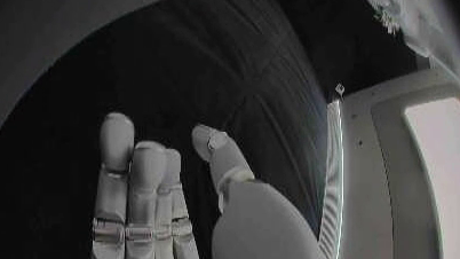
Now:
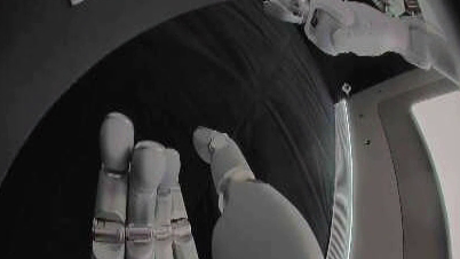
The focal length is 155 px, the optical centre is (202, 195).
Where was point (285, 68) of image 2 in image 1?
[278, 64]
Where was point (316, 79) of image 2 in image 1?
[310, 78]
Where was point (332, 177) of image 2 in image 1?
[323, 176]
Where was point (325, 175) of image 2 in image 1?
[316, 175]
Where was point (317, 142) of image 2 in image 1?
[309, 140]
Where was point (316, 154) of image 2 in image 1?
[307, 151]
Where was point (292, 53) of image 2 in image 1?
[286, 50]
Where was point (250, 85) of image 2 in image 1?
[241, 79]
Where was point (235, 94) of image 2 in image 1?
[225, 87]
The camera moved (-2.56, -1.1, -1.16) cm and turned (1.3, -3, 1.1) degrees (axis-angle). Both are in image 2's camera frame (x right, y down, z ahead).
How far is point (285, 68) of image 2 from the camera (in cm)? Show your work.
In image 1: (278, 64)
Lens distortion: too large to triangulate
Depth by eye ~ 118.8 cm
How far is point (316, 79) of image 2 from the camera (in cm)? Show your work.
In image 1: (310, 78)
Lens distortion: too large to triangulate
Depth by eye ~ 167.4 cm
